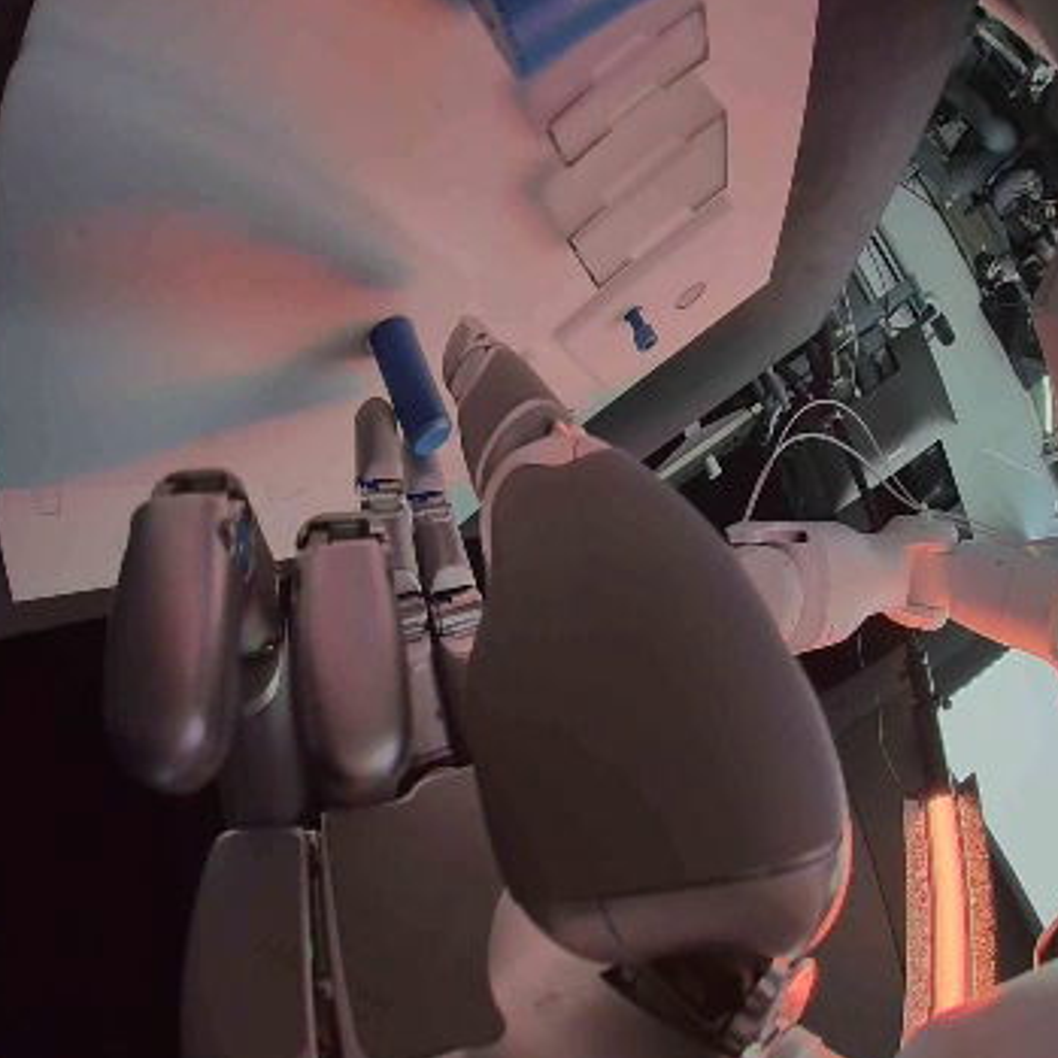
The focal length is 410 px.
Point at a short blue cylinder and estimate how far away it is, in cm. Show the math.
Pixel: (416, 398)
Opposite edges: (386, 319), (435, 450)
Size in the image = sqrt((435 - 386)**2 + (450 - 319)**2) = 140 px
True size ~ 4.4 cm
Depth = focal length * true size / size in the image = 410 * 4.4 / 140 = 12.9 cm
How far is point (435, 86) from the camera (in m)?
0.077
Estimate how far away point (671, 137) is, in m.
0.104
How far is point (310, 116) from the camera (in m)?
0.068
